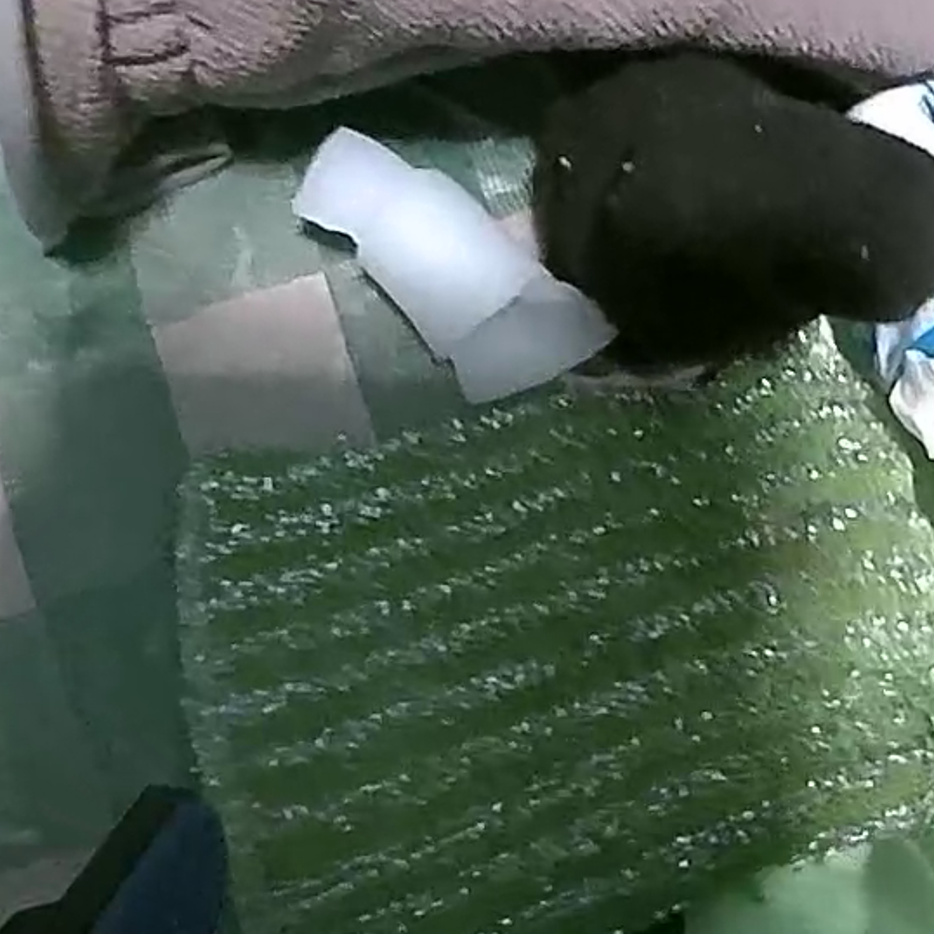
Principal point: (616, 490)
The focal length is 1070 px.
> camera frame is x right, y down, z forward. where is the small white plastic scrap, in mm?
(-27, -33, 150)
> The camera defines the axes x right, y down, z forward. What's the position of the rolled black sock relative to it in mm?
(14, -31, 112)
